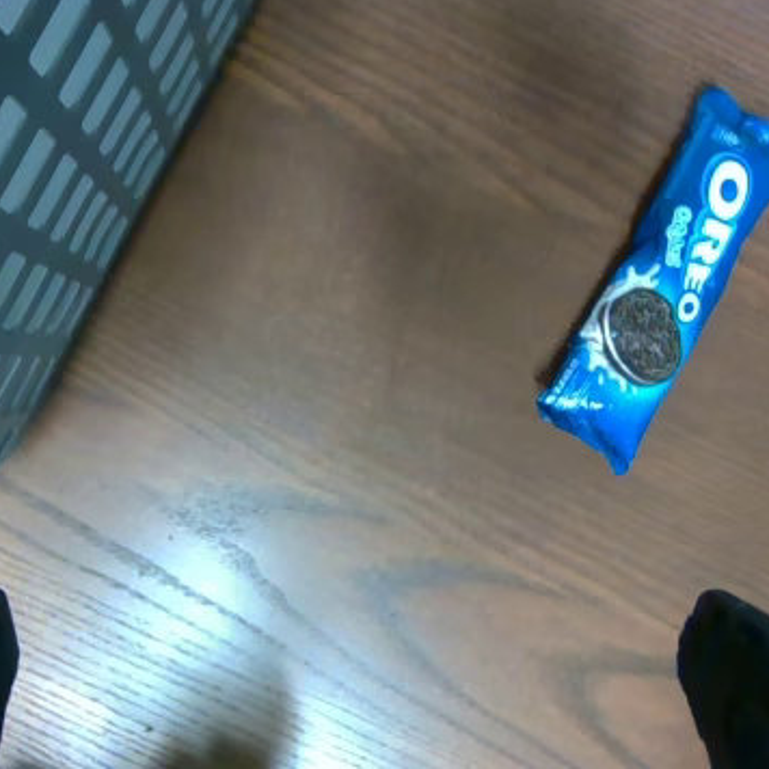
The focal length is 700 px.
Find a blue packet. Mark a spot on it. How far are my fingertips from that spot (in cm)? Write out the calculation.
Where the fingertips would meet: at (336, 630), depth ≈ 9.5 cm
Blue packet: at (739, 154), depth ≈ 35.4 cm
Forward = object depth − fingertip depth = 35.4 − 9.5 = 25.9 cm
Right of the fingertips ≈ 20.3 cm
Down from the fingertips ≈ -15.0 cm
Total distance = √(forward² + right² + down²) = √(25.9² + 20.3² + (-15.0)²) = 36.2 cm
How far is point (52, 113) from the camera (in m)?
0.204
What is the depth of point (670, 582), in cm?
36.8
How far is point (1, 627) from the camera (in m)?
0.101
